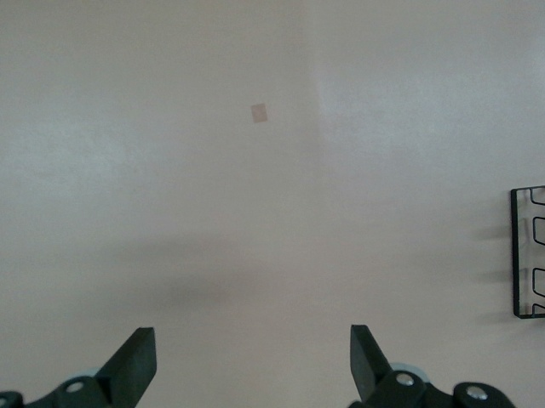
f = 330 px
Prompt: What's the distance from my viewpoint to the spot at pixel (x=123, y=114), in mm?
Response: Around 558 mm.

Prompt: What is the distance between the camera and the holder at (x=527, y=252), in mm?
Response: Roughly 564 mm.

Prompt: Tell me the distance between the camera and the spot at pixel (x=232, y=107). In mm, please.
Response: Depth: 552 mm.

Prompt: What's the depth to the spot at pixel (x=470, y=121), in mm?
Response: Somewhere near 544 mm.

